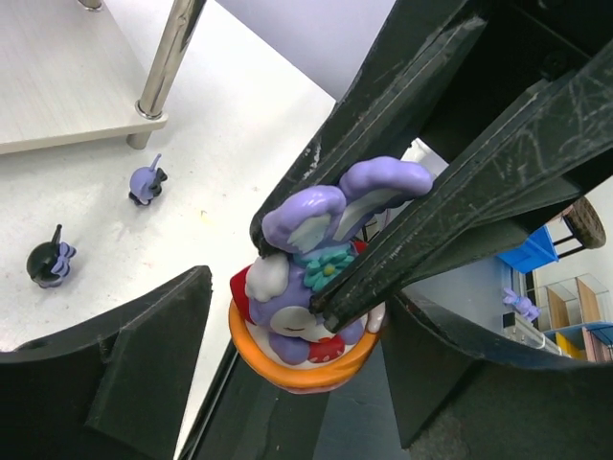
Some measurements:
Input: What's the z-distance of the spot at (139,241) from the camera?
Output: Approx. 43.5 centimeters.
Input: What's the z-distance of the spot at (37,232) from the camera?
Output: Approx. 38.0 centimeters.
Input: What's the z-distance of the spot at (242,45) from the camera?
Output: Approx. 69.1 centimeters.
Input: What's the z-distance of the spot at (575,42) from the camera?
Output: Approx. 9.4 centimeters.
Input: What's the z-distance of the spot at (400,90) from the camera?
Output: Approx. 8.4 centimeters.
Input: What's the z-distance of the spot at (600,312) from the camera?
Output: Approx. 225.1 centimeters.
